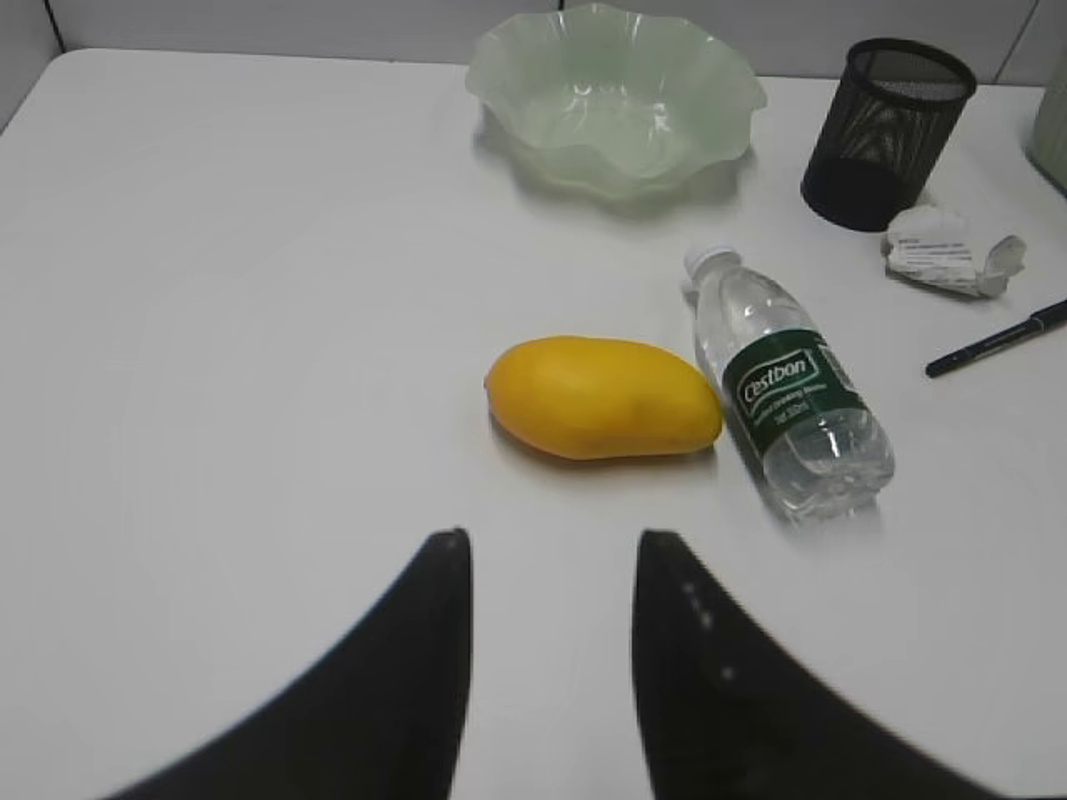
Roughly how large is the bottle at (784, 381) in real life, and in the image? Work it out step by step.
Real size ≈ 17.2 cm
Edge pixels: (711, 248), (853, 507)
Apparent size = √((853 − 711)² + (507 − 248)²) = 295 px
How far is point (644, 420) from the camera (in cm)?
40.3
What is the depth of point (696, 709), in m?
0.08
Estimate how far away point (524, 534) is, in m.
0.40
